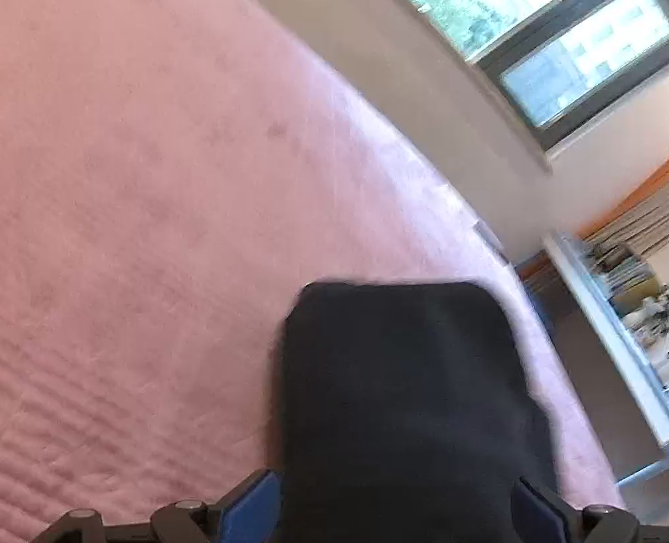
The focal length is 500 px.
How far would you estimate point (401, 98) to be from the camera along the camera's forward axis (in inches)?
82.23

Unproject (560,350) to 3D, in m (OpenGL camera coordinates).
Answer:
(1.234, -0.409, -2.509)

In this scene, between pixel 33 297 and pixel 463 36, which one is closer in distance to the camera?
pixel 33 297

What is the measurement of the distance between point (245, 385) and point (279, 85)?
701 mm

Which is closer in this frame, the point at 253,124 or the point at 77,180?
the point at 77,180

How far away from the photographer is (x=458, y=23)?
200.2 centimetres

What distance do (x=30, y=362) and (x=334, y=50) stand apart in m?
2.019

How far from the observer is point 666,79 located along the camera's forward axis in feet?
6.346

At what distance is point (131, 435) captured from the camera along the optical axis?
0.227 meters

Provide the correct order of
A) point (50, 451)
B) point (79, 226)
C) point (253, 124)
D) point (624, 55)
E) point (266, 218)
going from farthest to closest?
1. point (624, 55)
2. point (253, 124)
3. point (266, 218)
4. point (79, 226)
5. point (50, 451)

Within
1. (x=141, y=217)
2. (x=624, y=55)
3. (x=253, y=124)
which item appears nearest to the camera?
(x=141, y=217)

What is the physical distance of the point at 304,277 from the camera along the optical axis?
0.481 meters

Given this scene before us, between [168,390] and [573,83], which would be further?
[573,83]

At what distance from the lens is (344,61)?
199.6cm

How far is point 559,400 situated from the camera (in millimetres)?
965

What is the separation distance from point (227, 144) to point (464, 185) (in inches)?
75.68

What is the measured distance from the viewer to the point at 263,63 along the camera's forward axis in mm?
894

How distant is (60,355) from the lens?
0.741 ft

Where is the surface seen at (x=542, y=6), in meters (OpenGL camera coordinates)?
(0.896, 1.275, -1.933)

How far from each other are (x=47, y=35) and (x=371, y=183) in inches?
24.27

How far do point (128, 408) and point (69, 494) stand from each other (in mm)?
63

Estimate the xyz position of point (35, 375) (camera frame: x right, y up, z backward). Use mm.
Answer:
(-147, -43, -207)

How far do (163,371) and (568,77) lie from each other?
243.9cm
